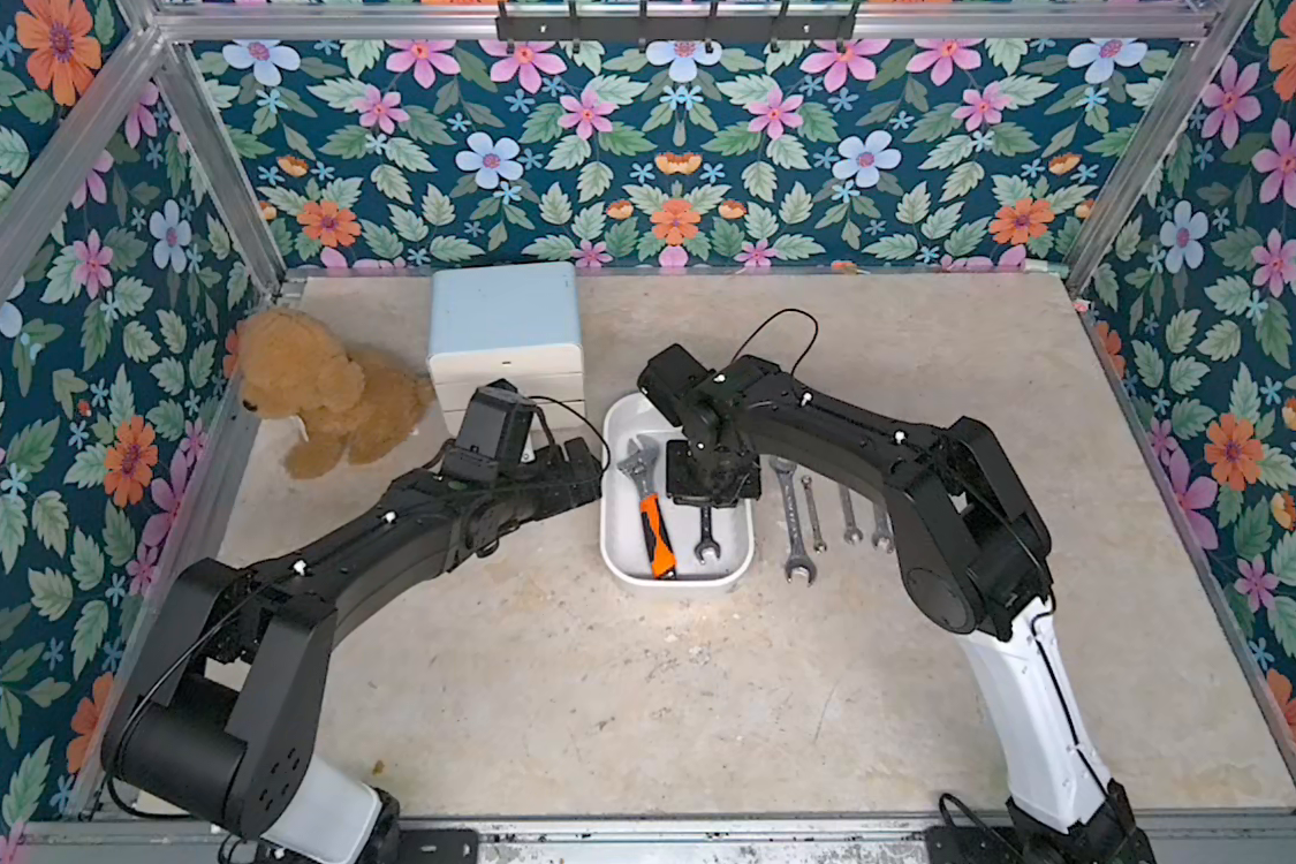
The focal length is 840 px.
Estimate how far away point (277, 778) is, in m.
0.460
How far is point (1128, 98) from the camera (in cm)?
105.0
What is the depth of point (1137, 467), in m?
1.031
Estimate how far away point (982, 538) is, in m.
0.577
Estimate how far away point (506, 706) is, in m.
0.852
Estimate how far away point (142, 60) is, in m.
0.936
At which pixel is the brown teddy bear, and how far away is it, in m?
(345, 401), 0.921 m
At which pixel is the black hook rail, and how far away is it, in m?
(576, 29), 0.937 m
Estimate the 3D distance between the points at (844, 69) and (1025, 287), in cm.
44.3
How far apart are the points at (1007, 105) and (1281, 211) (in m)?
0.321
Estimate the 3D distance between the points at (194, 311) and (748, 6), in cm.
78.7
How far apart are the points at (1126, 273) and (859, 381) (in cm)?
40.5
